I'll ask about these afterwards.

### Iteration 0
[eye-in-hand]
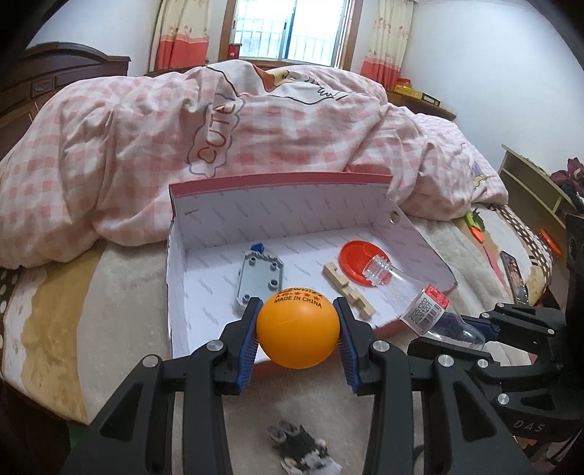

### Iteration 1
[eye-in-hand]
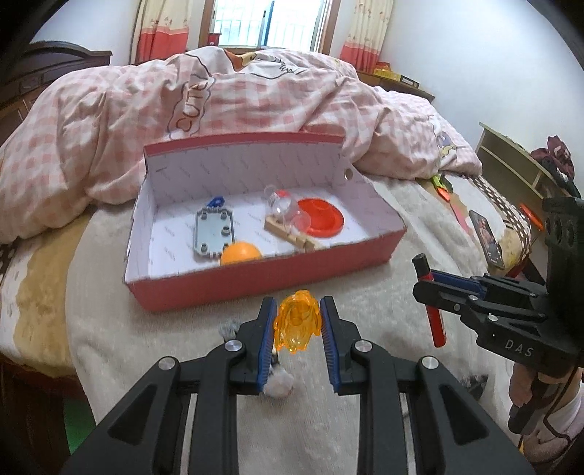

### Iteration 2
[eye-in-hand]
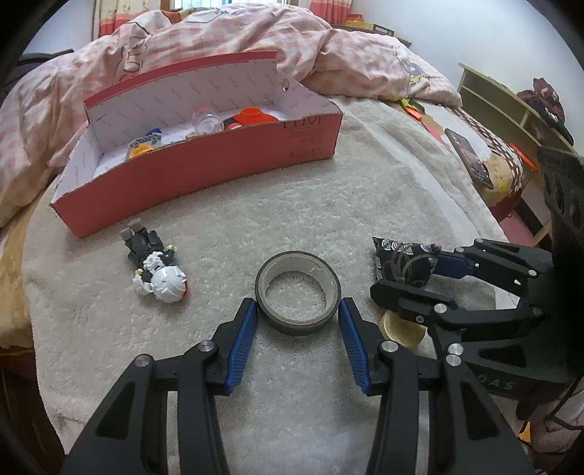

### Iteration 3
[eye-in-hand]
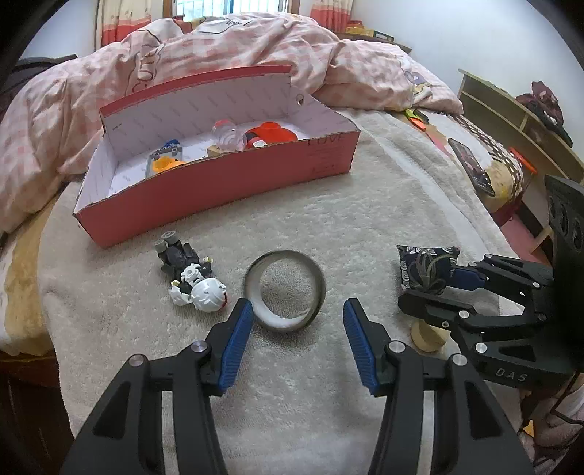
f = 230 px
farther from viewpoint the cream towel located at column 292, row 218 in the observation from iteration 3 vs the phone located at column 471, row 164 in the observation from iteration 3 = phone
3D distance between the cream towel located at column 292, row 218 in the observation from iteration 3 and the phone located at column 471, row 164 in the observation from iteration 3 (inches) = 17.5
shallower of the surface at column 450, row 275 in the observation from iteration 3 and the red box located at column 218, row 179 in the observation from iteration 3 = surface at column 450, row 275 in the observation from iteration 3
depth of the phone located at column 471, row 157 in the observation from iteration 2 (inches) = 13.3
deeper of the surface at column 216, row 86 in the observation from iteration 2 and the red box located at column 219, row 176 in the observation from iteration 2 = surface at column 216, row 86 in the observation from iteration 2
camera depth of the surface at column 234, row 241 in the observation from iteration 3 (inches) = 6.8
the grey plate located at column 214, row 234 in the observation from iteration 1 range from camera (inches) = 9.2
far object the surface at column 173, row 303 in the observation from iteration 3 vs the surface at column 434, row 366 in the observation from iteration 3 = surface at column 173, row 303 in the observation from iteration 3
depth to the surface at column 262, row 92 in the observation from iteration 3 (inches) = 10.5
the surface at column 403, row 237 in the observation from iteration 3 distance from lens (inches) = 7.6
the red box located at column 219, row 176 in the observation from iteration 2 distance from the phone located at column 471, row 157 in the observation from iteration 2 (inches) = 18.9
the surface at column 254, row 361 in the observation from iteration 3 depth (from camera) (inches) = 4.8
